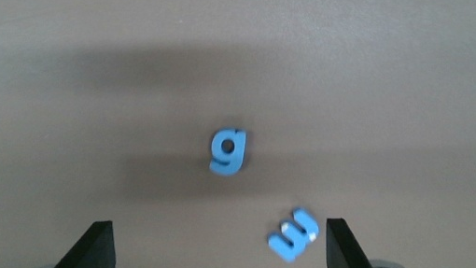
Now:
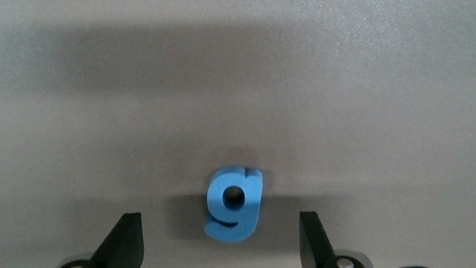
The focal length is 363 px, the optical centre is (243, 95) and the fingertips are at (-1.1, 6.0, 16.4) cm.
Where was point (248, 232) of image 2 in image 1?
[236, 168]
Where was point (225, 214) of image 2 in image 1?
[222, 156]
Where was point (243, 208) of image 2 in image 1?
[233, 153]
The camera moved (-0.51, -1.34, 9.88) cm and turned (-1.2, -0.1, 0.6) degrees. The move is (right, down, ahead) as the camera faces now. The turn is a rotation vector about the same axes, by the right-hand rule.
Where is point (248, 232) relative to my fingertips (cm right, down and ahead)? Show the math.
In image 1: (236, 168)
Lens distortion: small
Corrected for the turn = (236, 168) rotated by (1.2, 0.1, -0.6) degrees = (237, 160)
Shift in y = 160 − 232 = -72 px
Pixels from centre = 160 − 95 = 65 px
Depth = (focal length × move down − pixels from centre × move ahead) / shift = (363 × (-1.34) − 65 × 9.88) / (-72) = (-486.42 − 642.2) / (-72) = -1128.62 / (-72) = 15.7 cm
Right of the camera = (x − centre x) × depth / focal length = (248 − 243) × 15.7 / 363 = 0.2 cm
Down from the camera = (y − centre y) × depth / focal length = (232 − 95) × 15.7 / 363 = 5.9 cm
Offset = (right, down, depth) − fingertips = (0.2, 5.9, 15.7) − (-1.1, 6.0, 16.4) = (1.3, -0.1, -0.7) cm
If I closed now, would that point be between the fingertips? yes
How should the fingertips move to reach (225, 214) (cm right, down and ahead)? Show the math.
In image 1: (222, 156)
Lens distortion: small
Corrected for the turn = (222, 156) rotated by (1.2, 0.1, -0.6) degrees = (223, 148)
Shift in y = 148 − 214 = -66 px
Pixels from centre = 148 − 95 = 53 px
Depth = (focal length × move down − pixels from centre × move ahead) / shift = (363 × (-1.34) − 53 × 9.88) / (-66) = (-486.42 − 523.64) / (-66) = -1010.06 / (-66) = 15.3 cm
Right of the camera = (x − centre x) × depth / focal length = (225 − 243) × 15.3 / 363 = -0.8 cm
Down from the camera = (y − centre y) × depth / focal length = (214 − 95) × 15.3 / 363 = 5.0 cm
Offset = (right, down, depth) − fingertips = (-0.8, 5.0, 15.3) − (-1.1, 6.0, 16.4) = (0.3, -1.0, -1.1) cm
If I closed now, would that point be between the fingertips? maybe
